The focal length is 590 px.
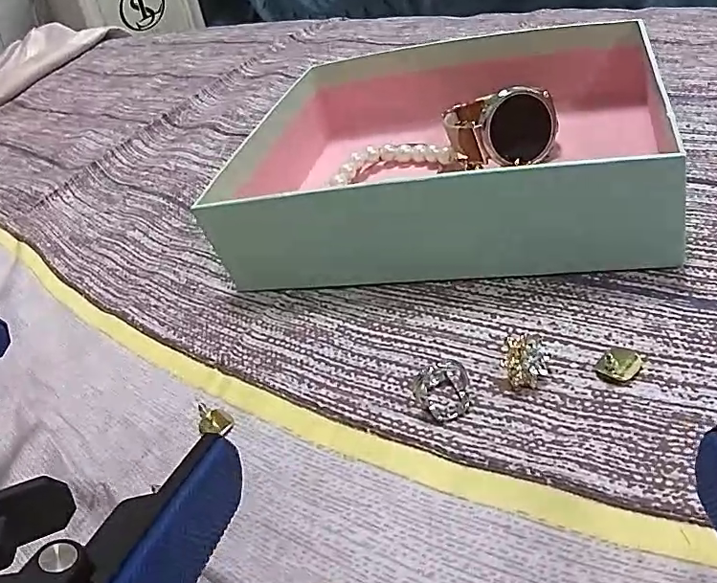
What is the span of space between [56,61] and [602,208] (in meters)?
0.820

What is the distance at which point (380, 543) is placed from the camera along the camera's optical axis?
15.6cm

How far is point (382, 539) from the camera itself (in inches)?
6.19

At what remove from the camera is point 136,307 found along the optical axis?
29.0 centimetres

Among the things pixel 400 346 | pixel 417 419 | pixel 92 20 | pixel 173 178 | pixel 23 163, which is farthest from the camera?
pixel 92 20

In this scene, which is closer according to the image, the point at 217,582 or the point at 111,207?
the point at 217,582

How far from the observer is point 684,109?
27.2cm

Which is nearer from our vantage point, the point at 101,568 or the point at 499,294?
the point at 101,568

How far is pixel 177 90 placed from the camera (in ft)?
1.709

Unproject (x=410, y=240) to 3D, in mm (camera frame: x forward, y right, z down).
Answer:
(225, 20, -19)

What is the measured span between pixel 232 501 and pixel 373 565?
2.33 inches

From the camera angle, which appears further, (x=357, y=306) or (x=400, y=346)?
(x=357, y=306)

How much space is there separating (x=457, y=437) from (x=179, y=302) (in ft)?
0.546

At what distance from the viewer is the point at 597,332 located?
18.9 centimetres

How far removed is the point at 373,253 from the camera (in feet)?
0.771

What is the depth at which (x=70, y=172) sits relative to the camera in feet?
1.391

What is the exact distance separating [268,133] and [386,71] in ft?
0.273

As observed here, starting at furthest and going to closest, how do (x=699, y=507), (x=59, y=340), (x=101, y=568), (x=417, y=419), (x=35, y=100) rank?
(x=35, y=100) → (x=59, y=340) → (x=417, y=419) → (x=699, y=507) → (x=101, y=568)

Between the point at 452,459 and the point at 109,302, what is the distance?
217 millimetres

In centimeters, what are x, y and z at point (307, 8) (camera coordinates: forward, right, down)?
(137.8, -15.3, -71.5)

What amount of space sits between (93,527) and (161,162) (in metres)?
0.283

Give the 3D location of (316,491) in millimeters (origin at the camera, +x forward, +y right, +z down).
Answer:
(178, -15, 63)

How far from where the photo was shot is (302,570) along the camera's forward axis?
156mm
